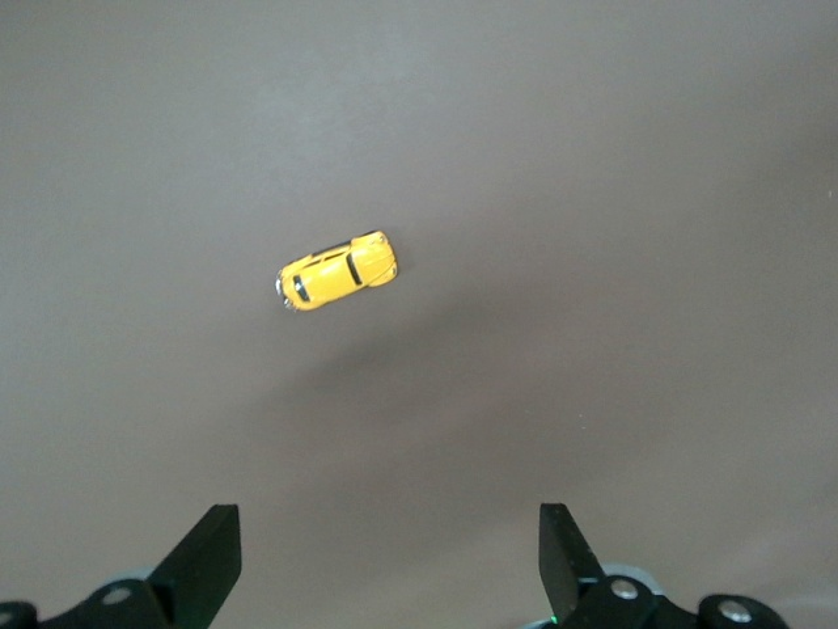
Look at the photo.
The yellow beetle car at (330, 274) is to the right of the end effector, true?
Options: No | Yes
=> No
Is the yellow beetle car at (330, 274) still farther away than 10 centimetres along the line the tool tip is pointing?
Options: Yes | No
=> Yes
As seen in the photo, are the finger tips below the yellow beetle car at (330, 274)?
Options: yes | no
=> yes
